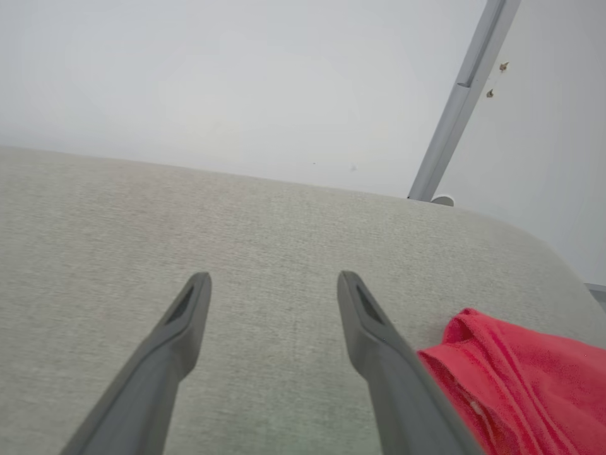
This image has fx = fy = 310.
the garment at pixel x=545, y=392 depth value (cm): 16
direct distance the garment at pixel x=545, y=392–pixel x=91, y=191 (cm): 36
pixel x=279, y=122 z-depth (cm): 48
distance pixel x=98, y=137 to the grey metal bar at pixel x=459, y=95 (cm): 57
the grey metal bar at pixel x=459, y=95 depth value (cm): 46
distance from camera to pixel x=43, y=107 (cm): 46
